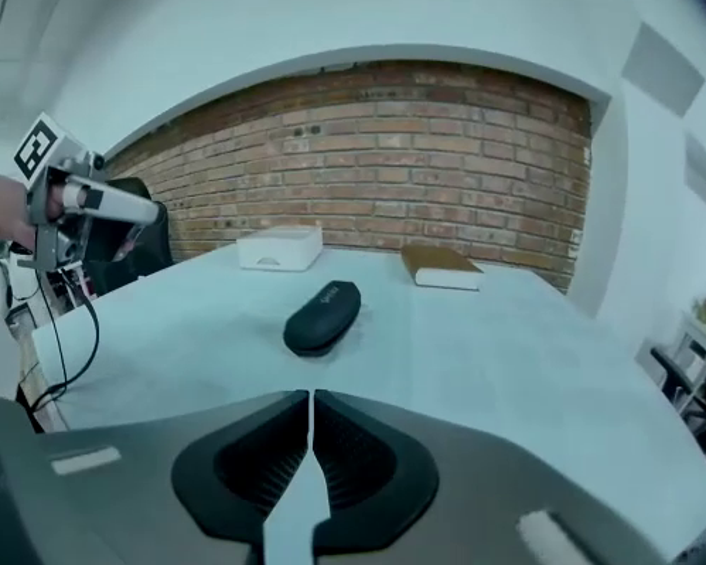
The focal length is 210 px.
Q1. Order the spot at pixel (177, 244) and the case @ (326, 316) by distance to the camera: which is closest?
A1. The case @ (326, 316).

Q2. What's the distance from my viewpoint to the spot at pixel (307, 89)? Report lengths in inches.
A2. 25.1 inches.

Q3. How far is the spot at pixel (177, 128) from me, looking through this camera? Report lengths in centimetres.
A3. 74.7 centimetres.

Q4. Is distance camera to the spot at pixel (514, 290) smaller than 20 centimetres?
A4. Nope.

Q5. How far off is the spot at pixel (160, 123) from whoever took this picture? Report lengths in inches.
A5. 27.2 inches.

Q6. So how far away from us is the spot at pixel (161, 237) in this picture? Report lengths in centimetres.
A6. 84.1 centimetres.

